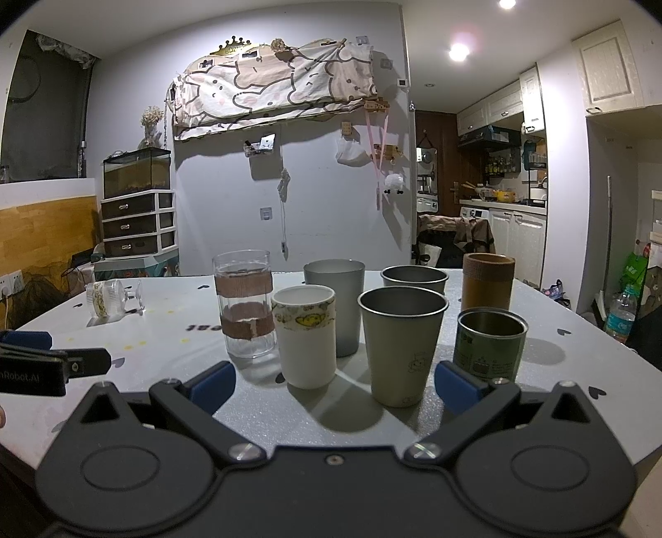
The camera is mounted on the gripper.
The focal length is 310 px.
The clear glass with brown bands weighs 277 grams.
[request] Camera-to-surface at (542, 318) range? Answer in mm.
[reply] ~435 mm
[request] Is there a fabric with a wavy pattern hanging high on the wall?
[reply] Yes, a patterned fabric hangs high on the wall.
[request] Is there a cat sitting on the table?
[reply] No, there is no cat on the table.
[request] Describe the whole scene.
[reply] Several cups in different colours and materials stand on a white table, with a dark gripper with blue pads in front of them. Behind the table is a pale wall with a patterned cloth hanging on it, and a drawer unit stands to the left. A kitchen with pale cabinets is visible in the background on the right.
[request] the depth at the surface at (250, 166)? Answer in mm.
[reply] ~1217 mm
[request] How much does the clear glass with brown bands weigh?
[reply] It weighs 277 grams.
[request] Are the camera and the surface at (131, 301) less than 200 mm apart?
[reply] Nope
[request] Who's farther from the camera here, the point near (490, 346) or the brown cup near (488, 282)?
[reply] The brown cup
